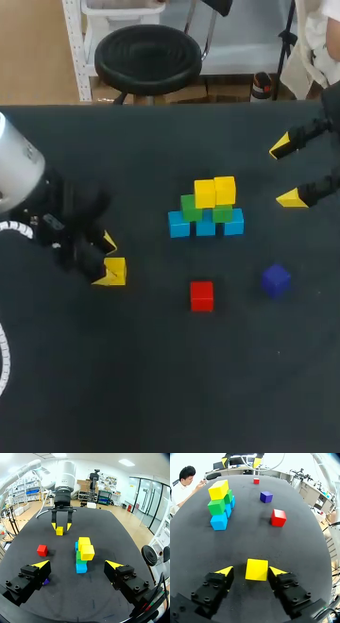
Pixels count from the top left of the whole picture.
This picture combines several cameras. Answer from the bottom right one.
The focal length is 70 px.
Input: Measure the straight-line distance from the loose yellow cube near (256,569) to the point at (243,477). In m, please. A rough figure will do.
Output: 0.65 metres
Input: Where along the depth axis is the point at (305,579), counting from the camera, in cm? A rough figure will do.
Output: 12 centimetres
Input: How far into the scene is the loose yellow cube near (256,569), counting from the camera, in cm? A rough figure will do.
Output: 10 centimetres
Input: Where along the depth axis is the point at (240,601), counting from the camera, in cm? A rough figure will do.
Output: 9 centimetres
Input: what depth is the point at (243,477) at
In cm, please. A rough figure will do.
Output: 45 centimetres
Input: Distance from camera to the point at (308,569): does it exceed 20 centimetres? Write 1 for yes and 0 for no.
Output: 0
